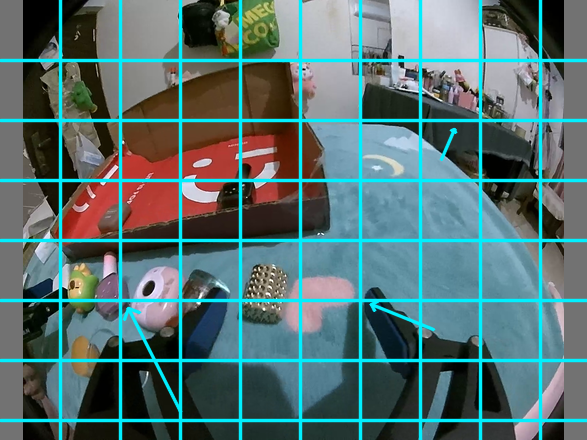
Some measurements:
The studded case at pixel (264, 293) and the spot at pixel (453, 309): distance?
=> 13.1 cm
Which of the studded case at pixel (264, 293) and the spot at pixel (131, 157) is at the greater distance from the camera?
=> the spot at pixel (131, 157)
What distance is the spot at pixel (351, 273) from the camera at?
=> 14.1 cm
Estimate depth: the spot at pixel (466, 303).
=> 10.8 cm
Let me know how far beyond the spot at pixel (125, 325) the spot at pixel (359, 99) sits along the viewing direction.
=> 99.8 cm
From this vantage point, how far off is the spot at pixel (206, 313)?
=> 8.4 cm
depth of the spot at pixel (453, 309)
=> 10.7 cm
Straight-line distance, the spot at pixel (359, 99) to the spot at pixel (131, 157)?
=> 134.1 cm
